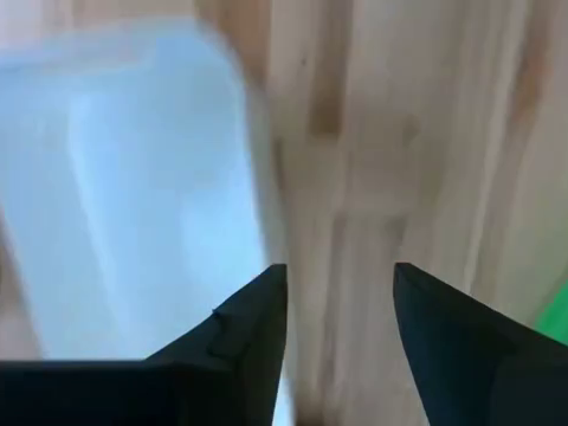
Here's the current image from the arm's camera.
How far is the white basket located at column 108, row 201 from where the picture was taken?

254 mm.

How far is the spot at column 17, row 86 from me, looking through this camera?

245 mm.

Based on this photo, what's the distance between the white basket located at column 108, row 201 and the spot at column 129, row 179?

22 mm.

